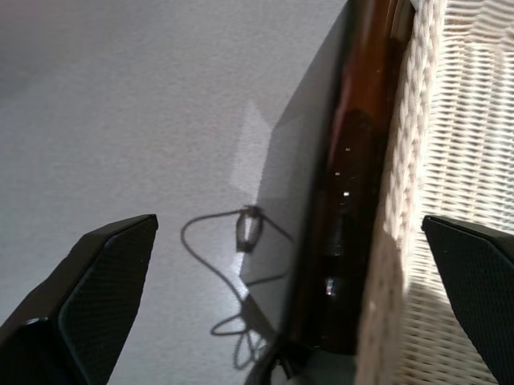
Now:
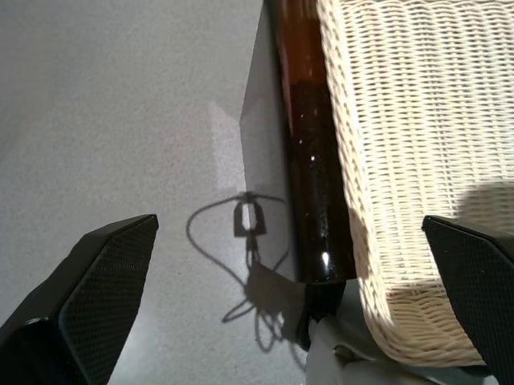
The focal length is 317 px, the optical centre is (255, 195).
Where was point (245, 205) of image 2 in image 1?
[248, 220]
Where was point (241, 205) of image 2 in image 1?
[244, 219]
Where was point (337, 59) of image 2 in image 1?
[422, 85]
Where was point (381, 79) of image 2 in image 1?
[454, 129]
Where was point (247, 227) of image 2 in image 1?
[244, 240]
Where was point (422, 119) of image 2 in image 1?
[488, 190]
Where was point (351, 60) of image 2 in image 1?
[426, 97]
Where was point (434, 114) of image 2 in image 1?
[504, 190]
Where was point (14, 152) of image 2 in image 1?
[38, 86]
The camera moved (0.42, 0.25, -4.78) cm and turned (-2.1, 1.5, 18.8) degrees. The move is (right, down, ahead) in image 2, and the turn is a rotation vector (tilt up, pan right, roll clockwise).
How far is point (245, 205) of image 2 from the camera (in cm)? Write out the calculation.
Match in image 1: (248, 220)
Lens distortion: small
Without the rotation = (248, 220) rotated by (2.1, -1.5, -18.8) degrees = (246, 211)
Disparity in y = 211 - 205 = 6 px, too small to triangulate
Depth by eye ≈ 62.4 cm
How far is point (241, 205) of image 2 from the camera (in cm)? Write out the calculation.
Match in image 1: (244, 219)
Lens distortion: small
Without the rotation = (244, 219) rotated by (2.1, -1.5, -18.8) degrees = (242, 211)
Disparity in y = 211 - 205 = 6 px, too small to triangulate
Depth by eye ≈ 62.4 cm
